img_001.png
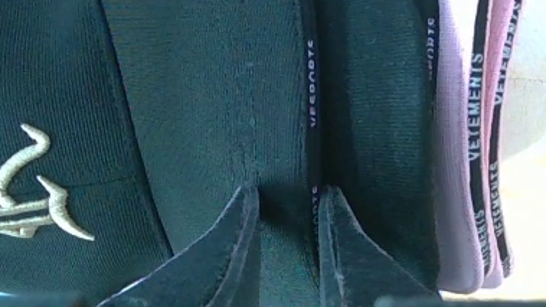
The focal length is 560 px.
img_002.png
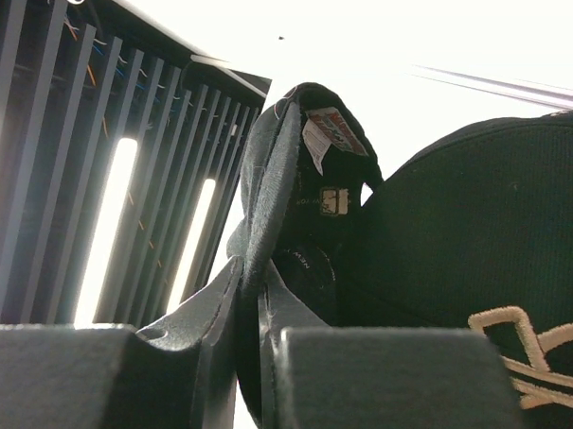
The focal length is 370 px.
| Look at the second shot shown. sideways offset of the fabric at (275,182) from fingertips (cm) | right by 0.9 |
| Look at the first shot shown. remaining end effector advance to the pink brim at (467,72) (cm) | 1.5 |
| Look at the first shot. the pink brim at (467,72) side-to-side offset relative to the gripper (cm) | right by 4.2 |
